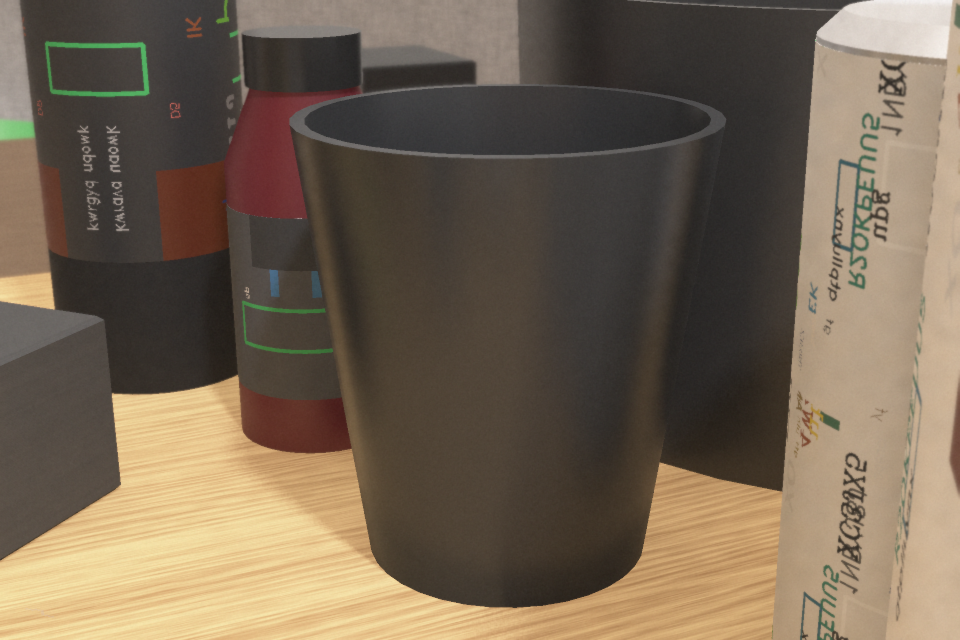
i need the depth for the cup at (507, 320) around 242 millimeters
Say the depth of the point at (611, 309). around 246 millimeters
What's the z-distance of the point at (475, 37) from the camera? around 3976 millimeters
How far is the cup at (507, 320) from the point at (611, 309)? around 20 millimeters
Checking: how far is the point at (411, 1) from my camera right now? around 4027 millimeters
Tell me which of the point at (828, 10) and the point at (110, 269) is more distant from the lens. the point at (110, 269)
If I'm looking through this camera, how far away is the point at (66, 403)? around 303 millimeters
